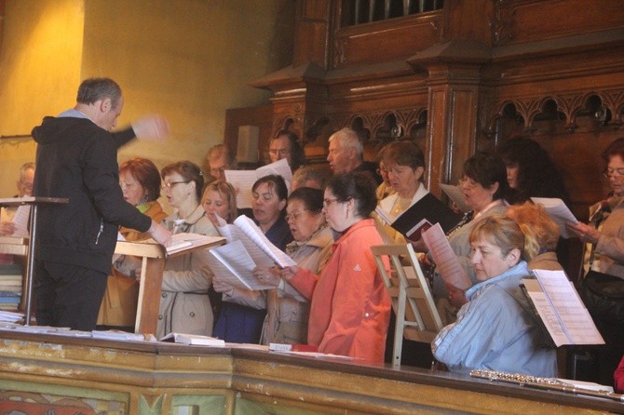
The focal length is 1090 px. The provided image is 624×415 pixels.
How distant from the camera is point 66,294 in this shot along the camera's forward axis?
4.73 m

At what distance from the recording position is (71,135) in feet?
15.9

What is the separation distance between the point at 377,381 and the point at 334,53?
5.78 meters

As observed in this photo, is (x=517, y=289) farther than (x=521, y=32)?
No

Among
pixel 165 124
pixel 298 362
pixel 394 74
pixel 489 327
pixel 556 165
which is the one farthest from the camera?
pixel 394 74

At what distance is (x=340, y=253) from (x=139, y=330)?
96 centimetres

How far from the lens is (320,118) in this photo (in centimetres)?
836

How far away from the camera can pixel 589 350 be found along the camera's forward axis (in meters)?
4.51

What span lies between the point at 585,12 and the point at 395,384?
438cm

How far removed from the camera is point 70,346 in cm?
312

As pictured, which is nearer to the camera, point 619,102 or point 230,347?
point 230,347

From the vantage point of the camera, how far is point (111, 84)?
16.4 ft

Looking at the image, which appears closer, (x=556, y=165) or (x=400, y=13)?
(x=556, y=165)

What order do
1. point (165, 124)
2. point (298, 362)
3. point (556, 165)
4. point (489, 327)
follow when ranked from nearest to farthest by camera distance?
point (298, 362)
point (489, 327)
point (165, 124)
point (556, 165)

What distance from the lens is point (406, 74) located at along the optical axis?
7723mm

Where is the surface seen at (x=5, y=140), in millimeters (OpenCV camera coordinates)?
(-2790, -614, 9922)

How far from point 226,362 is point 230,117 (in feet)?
21.5

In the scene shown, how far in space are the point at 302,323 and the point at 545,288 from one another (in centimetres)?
181

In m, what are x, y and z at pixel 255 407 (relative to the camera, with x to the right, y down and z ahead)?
(-0.16, 0.58, 3.16)

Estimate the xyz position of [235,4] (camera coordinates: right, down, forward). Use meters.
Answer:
(-0.68, -1.81, 9.73)

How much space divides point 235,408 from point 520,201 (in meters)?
2.94

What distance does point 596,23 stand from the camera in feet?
21.4

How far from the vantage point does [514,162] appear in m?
5.97
